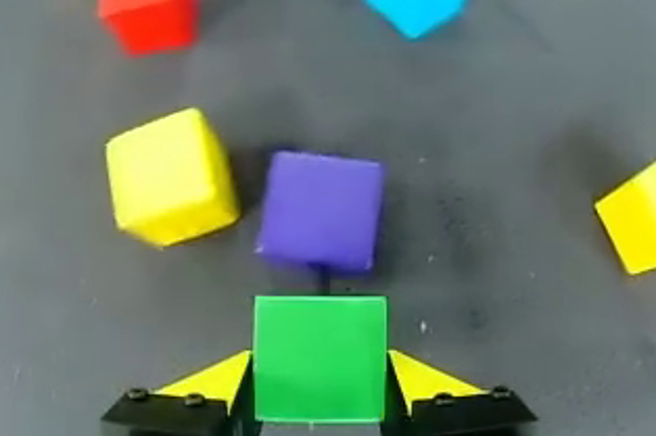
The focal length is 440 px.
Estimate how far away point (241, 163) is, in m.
0.153
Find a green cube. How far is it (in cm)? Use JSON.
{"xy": [320, 351], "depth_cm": 9.4}
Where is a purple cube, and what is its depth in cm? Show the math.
Location: (320, 207)
Edge pixels: (265, 202), (379, 219)
Span in pixels = √((379 − 265)² + (219 − 202)²) = 115 px
Actual span ≈ 3.0 cm
Depth = focal length × actual span / span in pixels = 440 × 3.0 / 115 = 11.5 cm
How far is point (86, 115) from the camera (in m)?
0.163
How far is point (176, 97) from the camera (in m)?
0.163
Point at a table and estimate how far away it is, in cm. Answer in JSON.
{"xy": [573, 380], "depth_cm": 12.7}
